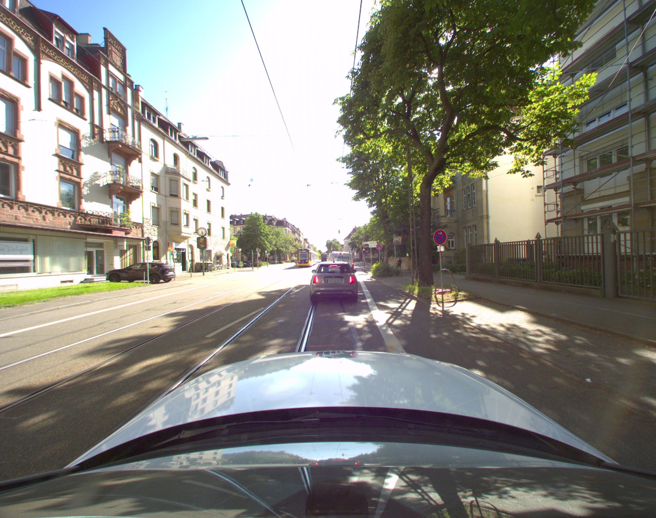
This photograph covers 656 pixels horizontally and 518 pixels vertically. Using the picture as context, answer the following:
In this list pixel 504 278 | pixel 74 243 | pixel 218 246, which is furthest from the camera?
pixel 218 246

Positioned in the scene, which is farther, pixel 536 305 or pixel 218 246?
pixel 218 246

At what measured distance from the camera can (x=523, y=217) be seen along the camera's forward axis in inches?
884

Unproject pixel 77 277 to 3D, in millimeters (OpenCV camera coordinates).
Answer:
(-17811, 1351, 17138)

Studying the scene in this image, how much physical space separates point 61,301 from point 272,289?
28.3 feet

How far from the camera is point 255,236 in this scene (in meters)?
60.4

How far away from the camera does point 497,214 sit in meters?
22.4

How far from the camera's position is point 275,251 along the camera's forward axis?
76.0 m

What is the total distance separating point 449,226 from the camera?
26865mm

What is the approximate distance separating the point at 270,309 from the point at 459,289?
25.0 ft

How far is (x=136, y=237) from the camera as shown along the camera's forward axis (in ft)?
73.9

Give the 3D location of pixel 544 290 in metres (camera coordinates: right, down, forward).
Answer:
(7.95, 1.23, 9.22)

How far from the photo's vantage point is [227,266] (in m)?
42.9

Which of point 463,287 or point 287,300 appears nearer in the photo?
point 287,300

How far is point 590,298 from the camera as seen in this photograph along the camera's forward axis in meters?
7.46

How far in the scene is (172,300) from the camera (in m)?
10.0

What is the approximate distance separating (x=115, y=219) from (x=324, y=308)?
23.4 meters

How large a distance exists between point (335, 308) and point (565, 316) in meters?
5.70

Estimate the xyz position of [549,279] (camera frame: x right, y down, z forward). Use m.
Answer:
(8.79, 0.90, 9.95)

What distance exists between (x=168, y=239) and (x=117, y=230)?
24.7ft

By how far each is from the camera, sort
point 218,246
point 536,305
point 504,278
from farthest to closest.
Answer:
point 218,246 → point 504,278 → point 536,305

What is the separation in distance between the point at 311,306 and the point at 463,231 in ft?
77.1
